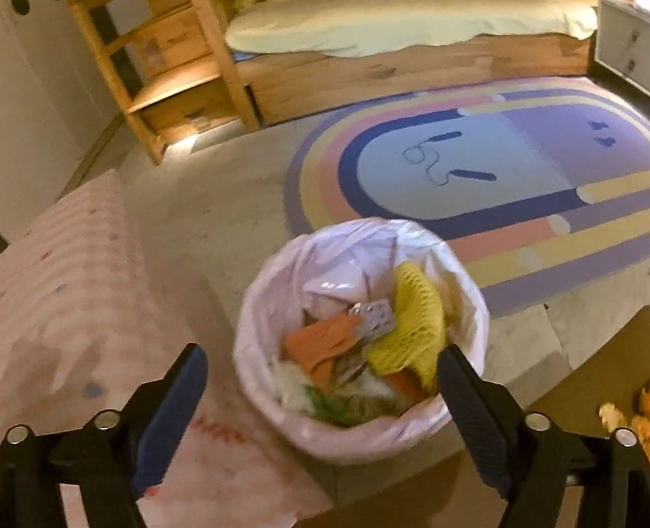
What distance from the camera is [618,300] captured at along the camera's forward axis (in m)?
0.53

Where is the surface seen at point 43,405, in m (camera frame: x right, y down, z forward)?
(-0.217, 0.110, 0.185)

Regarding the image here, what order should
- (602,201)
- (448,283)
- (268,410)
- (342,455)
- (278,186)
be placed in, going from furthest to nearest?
(278,186) → (602,201) → (448,283) → (268,410) → (342,455)

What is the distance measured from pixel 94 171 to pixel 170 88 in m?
0.79

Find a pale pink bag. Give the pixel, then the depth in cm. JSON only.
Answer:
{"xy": [255, 305], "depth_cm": 39.9}

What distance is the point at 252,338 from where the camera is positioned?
37.2 centimetres

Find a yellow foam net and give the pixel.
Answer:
(409, 326)

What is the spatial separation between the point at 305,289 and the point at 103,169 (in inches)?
63.79

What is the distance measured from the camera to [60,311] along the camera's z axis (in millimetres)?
249

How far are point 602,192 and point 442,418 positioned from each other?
32.73 inches

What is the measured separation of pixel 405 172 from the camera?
35.17 inches

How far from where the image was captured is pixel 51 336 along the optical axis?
0.23 m

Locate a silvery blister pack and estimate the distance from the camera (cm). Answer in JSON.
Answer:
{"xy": [375, 317], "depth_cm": 44.7}

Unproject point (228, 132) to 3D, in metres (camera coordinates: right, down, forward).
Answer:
(-0.395, -0.540, 1.310)

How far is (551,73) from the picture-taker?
3.533 ft

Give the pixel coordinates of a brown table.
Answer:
(614, 349)

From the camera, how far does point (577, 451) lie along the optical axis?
0.06m

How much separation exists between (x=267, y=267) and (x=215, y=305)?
397 millimetres

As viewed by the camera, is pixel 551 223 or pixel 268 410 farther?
pixel 551 223

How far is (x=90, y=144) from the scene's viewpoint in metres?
1.61

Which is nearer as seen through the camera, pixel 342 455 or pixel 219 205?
pixel 342 455
